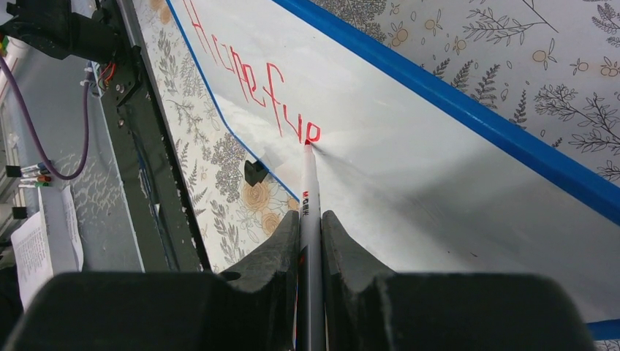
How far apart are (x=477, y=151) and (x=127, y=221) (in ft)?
1.765

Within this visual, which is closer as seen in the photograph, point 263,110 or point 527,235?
point 527,235

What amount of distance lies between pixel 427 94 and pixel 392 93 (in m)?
0.015

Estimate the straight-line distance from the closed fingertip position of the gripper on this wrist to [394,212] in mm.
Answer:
46

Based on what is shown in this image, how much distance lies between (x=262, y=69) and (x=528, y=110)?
19.7 centimetres

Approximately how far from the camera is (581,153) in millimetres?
217

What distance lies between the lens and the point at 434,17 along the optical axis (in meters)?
0.269

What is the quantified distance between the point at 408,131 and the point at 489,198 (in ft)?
0.113

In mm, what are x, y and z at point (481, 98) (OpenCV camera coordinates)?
(134, -64, 249)

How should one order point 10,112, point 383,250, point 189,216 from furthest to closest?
point 10,112 > point 189,216 > point 383,250

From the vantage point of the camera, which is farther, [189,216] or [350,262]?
[189,216]

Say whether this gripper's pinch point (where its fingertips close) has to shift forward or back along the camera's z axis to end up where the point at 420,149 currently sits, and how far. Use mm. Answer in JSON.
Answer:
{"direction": "back", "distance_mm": 36}

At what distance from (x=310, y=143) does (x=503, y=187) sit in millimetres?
118

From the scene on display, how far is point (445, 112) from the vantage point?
0.296ft

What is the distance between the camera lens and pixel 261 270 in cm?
8.0

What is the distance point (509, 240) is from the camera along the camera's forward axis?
106 mm

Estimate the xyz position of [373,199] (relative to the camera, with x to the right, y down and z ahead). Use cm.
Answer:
(3.3, 1.2, 17.6)

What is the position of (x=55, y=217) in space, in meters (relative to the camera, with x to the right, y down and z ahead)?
(-0.487, 0.072, 0.589)

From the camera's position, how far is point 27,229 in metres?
0.691

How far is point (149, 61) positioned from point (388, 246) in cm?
48.4

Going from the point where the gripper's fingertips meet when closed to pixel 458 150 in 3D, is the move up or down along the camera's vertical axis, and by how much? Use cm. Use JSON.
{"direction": "up", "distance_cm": 2.7}

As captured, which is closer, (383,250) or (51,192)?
(383,250)

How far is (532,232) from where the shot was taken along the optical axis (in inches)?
3.72

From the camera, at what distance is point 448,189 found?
116mm

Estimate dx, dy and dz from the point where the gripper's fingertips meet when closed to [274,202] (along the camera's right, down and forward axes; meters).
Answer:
(-0.042, 0.008, 0.203)

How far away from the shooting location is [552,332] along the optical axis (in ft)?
0.098

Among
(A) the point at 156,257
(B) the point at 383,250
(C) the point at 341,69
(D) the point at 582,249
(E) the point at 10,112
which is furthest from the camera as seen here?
(E) the point at 10,112
